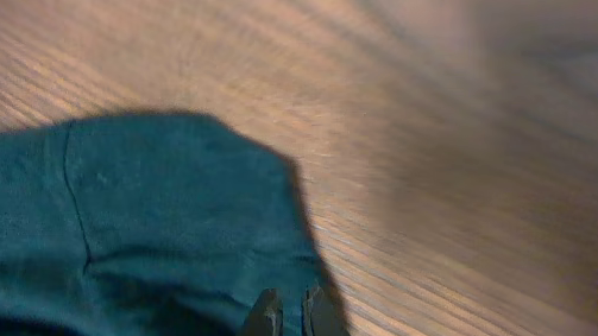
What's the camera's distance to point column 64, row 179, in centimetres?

approx. 20.0 centimetres

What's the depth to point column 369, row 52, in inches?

approx. 8.0 inches

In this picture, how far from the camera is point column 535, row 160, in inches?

approx. 7.5 inches

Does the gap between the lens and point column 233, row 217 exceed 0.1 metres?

yes

